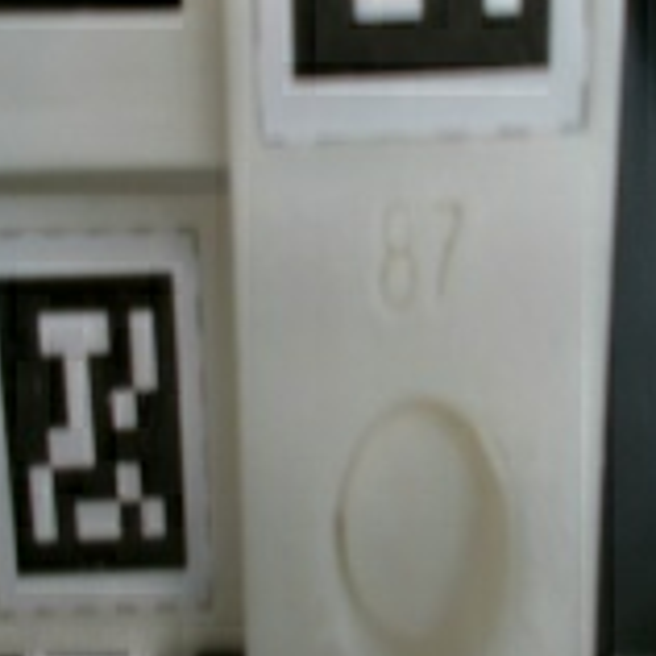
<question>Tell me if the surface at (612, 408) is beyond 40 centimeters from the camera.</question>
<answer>No</answer>
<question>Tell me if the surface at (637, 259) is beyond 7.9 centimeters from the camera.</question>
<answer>Yes</answer>
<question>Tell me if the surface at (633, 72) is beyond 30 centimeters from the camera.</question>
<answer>No</answer>
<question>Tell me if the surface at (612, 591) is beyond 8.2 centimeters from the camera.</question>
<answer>Yes</answer>
